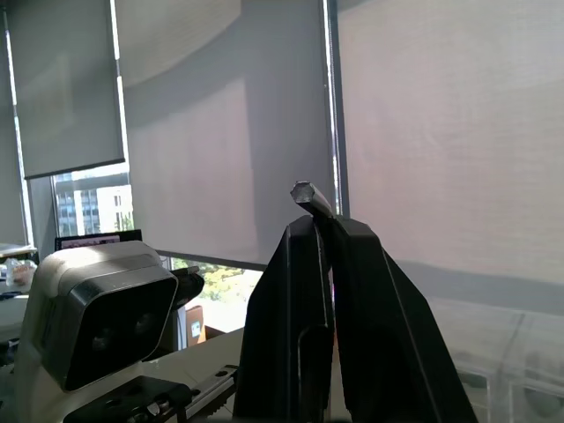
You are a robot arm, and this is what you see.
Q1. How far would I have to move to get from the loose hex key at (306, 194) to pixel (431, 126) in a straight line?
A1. 24.2 inches

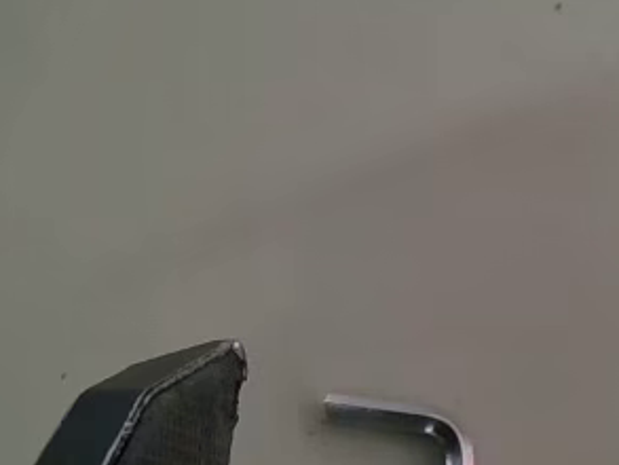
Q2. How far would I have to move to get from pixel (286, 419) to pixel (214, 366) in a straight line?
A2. 1.9 inches

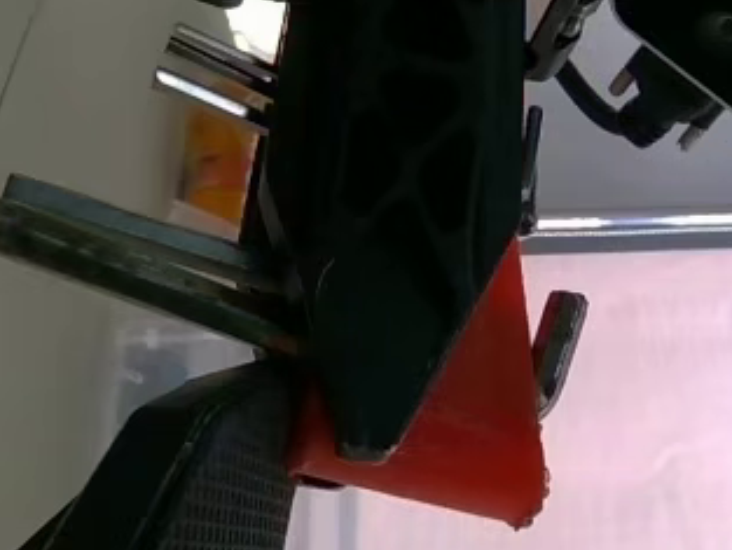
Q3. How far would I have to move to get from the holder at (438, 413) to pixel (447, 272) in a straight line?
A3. 0.7 inches

